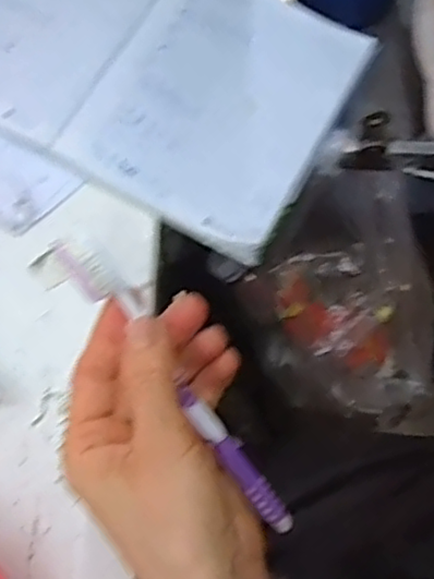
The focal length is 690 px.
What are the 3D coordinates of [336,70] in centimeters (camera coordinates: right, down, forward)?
(8.8, -15.9, 50.8)

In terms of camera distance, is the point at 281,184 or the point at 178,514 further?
the point at 281,184

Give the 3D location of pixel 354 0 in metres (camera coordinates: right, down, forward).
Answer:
(0.124, -0.258, 0.626)

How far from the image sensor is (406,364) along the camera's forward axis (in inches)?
25.65

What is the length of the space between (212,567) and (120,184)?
0.284 m

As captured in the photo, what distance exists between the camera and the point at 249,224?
0.470 metres

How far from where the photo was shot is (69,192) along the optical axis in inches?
18.70

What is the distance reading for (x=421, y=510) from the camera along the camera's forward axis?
393 millimetres

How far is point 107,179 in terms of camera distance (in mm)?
476

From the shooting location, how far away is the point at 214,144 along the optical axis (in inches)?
19.25

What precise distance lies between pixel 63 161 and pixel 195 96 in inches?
4.10

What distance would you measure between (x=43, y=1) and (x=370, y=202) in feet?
0.923

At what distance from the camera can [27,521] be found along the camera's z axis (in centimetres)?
41.6

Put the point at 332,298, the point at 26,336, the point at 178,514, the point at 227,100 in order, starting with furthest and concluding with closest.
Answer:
the point at 332,298 → the point at 227,100 → the point at 26,336 → the point at 178,514

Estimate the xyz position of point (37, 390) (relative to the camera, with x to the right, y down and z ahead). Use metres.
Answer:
(-0.114, 0.065, 0.445)

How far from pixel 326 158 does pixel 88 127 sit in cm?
16.7

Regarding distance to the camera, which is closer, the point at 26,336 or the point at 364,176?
the point at 26,336

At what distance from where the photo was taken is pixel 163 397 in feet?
0.979

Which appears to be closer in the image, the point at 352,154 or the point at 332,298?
the point at 352,154

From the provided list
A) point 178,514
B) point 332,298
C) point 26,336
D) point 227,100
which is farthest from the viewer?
point 332,298

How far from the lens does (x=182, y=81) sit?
19.81 inches

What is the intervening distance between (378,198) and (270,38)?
14.2cm

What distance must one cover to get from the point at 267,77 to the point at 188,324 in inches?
9.89
